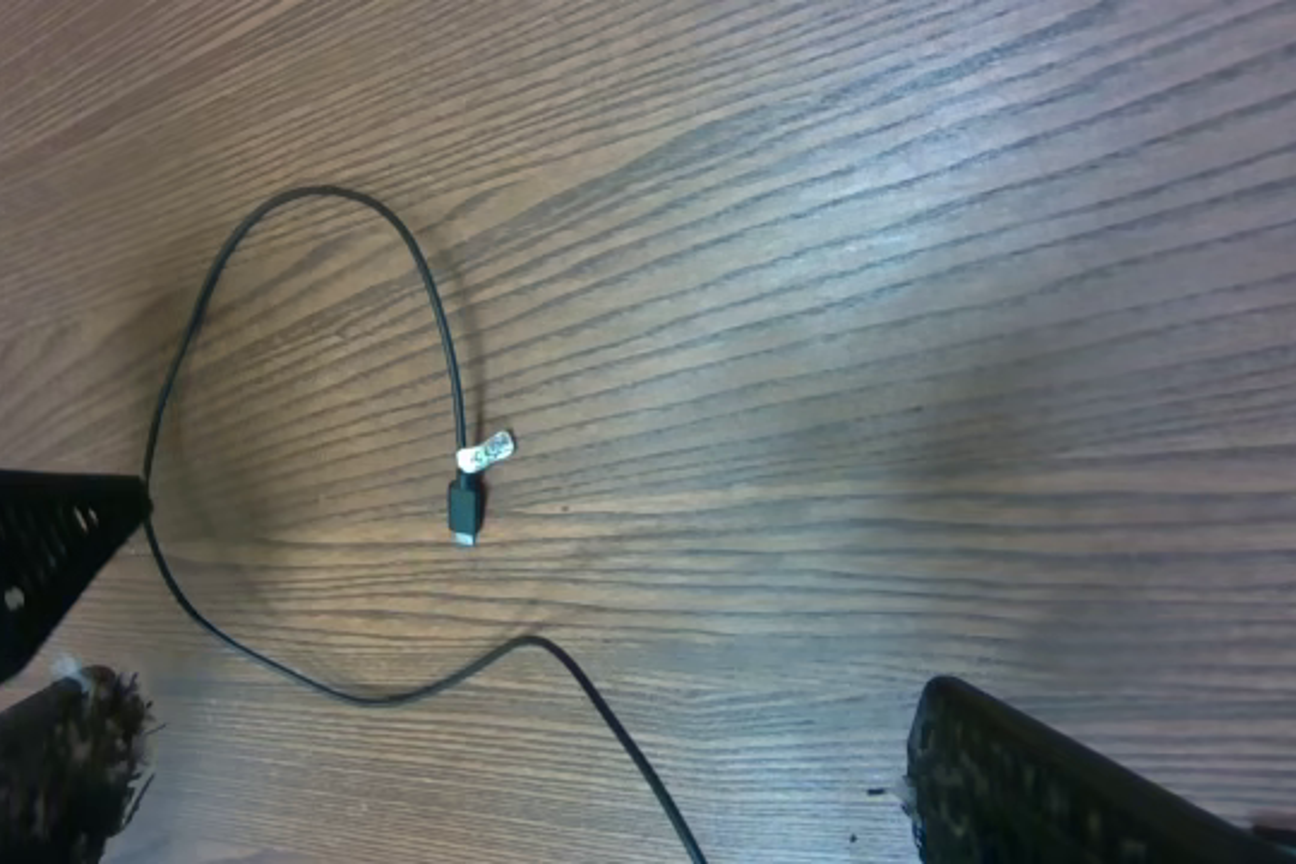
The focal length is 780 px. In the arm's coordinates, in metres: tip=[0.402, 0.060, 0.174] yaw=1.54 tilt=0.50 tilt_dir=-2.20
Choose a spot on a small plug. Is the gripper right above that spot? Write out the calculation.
Small plug: pixel (464, 493)
Spot straight below the gripper: (762, 455)
Gap right in the picture ≈ -0.110 m
Gap up in the picture ≈ -0.023 m
Picture right, in the arm's axes = (cos(yaw), sin(yaw)) = (cos(1.54), sin(1.54)) = (0.031, 1.000)
Picture up, in the arm's axes = (-sin(yaw), cos(yaw)) = (-1.000, 0.031)
Move = gap right × picture right + gap up × picture up = -0.110 × (0.031, 1.000) + (-0.023) × (-1.000, 0.031) = (0.020, -0.111) m
New position = tip + move = (0.402, 0.060) + (0.020, -0.111) = (0.422, -0.051) m
Distance to move = √(0.020² + (-0.111)²) = 0.113 m
Lined up (within 0.02 m)? 0.113 ≥ 0.02, so no
